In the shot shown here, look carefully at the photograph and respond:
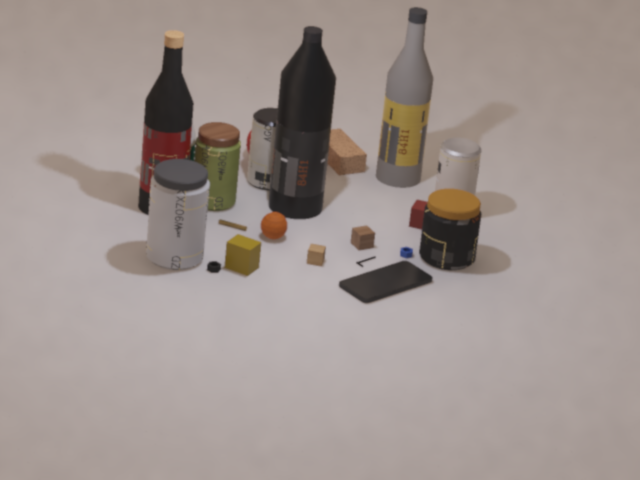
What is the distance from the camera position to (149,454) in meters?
3.40

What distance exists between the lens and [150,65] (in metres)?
4.52

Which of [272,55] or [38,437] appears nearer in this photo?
[38,437]

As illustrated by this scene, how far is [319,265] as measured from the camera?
3.91m

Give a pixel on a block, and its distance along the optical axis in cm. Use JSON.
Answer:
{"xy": [316, 255], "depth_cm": 390.4}

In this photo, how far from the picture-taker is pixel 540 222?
4116 mm

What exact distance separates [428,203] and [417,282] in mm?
130

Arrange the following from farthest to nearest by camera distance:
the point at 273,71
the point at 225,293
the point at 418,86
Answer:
the point at 273,71
the point at 418,86
the point at 225,293

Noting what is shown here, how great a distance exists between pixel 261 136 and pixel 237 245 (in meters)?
0.29

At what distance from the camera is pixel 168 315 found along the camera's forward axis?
12.245 feet

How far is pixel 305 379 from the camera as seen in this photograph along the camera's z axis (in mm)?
3607

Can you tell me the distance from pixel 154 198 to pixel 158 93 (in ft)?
0.64

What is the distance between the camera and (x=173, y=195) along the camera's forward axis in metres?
3.79

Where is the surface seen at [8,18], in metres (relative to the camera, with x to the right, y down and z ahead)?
(-0.572, -0.407, 4.645)

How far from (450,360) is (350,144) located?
0.65 m

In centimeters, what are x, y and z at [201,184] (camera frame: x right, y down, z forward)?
(-17.8, -8.4, 380.5)

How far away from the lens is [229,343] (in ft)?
12.06
